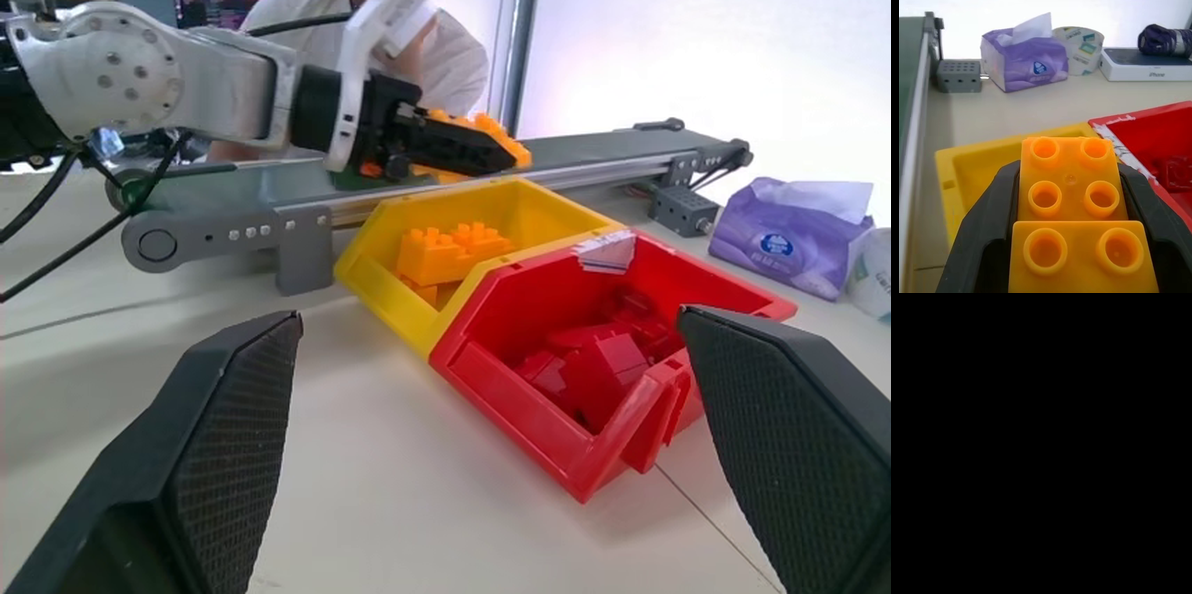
1. Depth estimate for the block at x=1073, y=201, please. [millimetres] Tell me briefly.
Approximately 76 millimetres.
2. what depth is point x=903, y=190 at
[millimetres] Tell me briefly.
That's 146 millimetres.
3. Could you estimate how far point x=951, y=211 is from the camera? [millimetres] Tell me briefly.
Roughly 131 millimetres.
